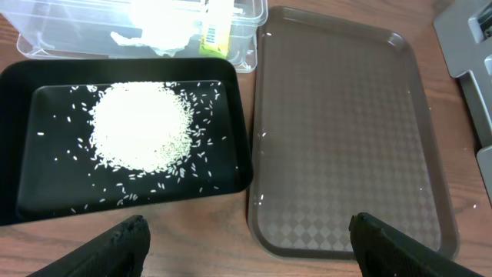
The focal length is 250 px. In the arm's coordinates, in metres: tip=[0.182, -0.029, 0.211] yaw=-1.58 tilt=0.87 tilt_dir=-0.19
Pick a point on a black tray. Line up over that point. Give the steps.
Black tray: at (47, 188)
Spot straight below the gripper: (207, 238)
Offset right in the picture ≈ -0.183 m
Offset up in the picture ≈ 0.048 m
Picture right, in the arm's axes = (cos(yaw), sin(yaw)) = (cos(-1.58), sin(-1.58)) = (-0.009, -1.000)
Picture up, in the arm's axes = (-sin(yaw), cos(yaw)) = (1.000, -0.009)
Move = offset right * picture right + offset up * picture up = -0.183 * (-0.009, -1.000) + 0.048 * (1.000, -0.009) = (0.050, 0.183) m
Goal = tip + move = (0.182, -0.029) + (0.050, 0.183) = (0.232, 0.154) m
Length of the move = sqrt(0.050^2 + 0.183^2) = 0.190 m
Already lined up (within 0.02 m)? 0.190 >= 0.02, so no
